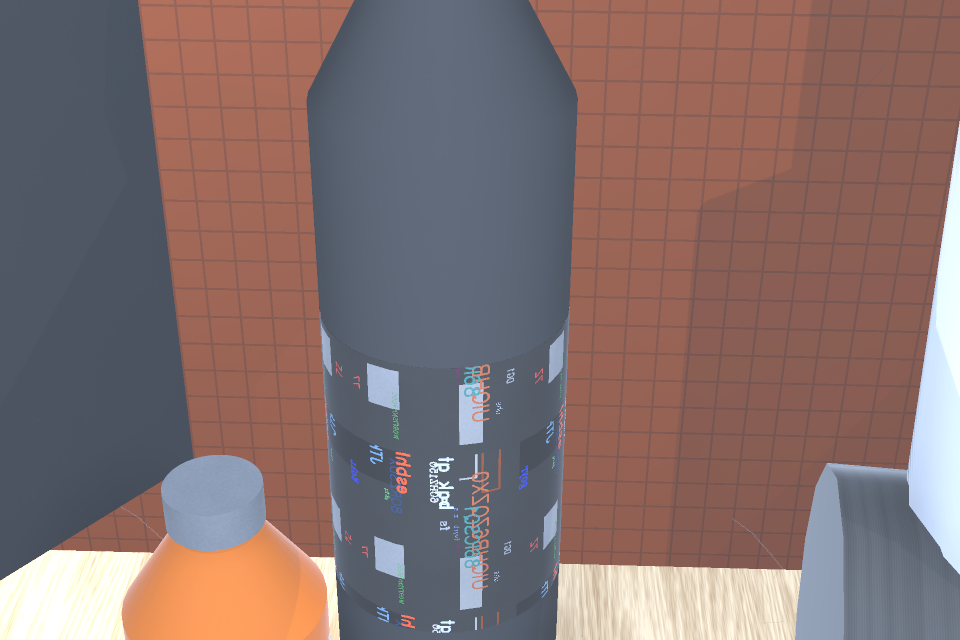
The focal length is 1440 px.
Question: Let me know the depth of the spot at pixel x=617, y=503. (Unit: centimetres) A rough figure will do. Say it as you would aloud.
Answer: Seventy centimetres

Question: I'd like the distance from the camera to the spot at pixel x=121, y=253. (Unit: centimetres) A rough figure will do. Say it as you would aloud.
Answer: Forty-five centimetres

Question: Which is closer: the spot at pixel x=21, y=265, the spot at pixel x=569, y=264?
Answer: The spot at pixel x=21, y=265

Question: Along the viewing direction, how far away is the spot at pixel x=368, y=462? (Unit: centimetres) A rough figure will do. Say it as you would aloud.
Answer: Fifty centimetres

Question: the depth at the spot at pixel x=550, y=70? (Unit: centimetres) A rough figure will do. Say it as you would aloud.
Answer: Forty-five centimetres

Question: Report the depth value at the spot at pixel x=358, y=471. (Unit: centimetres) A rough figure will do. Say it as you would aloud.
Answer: Fifty centimetres

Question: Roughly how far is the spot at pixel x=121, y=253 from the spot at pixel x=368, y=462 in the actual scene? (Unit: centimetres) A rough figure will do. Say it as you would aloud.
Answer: Eleven centimetres

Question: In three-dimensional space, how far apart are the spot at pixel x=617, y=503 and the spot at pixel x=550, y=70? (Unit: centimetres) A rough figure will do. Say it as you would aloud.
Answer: Thirty-one centimetres

